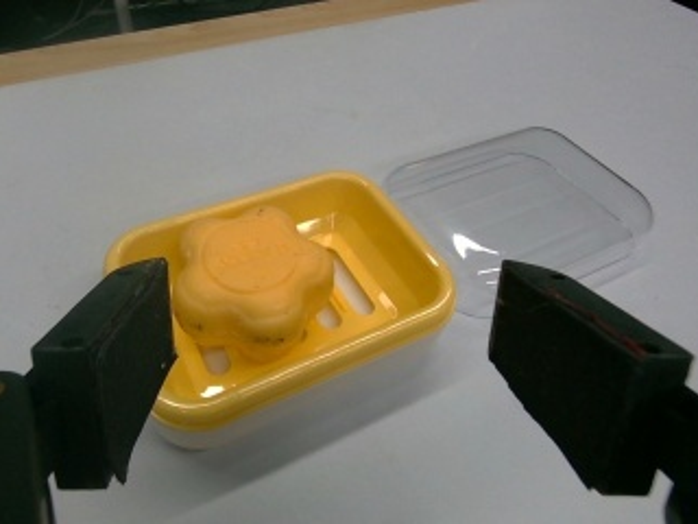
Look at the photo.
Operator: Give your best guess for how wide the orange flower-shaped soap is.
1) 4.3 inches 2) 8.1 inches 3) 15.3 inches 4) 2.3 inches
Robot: 4) 2.3 inches
